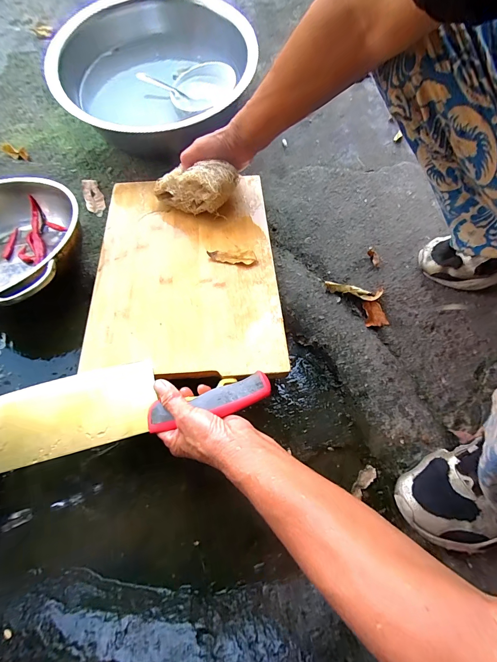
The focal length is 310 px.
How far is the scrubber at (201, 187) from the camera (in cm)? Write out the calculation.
Opposite edges: (154, 191), (237, 184)
Real span ~ 12.8 cm
Apparent span = sqrt((237 - 154)**2 + (191 - 184)**2) = 83 px
Distance = focal length * real span / apparent span = 310 * 12.8 / 83 = 47.8 cm
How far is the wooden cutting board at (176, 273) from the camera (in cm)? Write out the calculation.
Opposite edges: (78, 361), (290, 361)
Real span ~ 31.5 cm
Apparent span = 290 - 78 = 212 px
Distance = focal length * real span / apparent span = 310 * 31.5 / 212 = 46.1 cm
